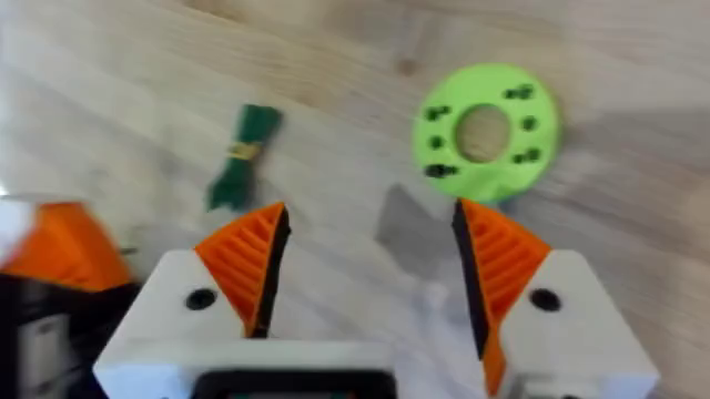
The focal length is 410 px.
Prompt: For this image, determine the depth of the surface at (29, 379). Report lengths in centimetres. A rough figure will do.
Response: 26 centimetres

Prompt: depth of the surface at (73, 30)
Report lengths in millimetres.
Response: 465 millimetres

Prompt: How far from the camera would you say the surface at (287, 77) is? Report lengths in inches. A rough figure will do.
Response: 13 inches

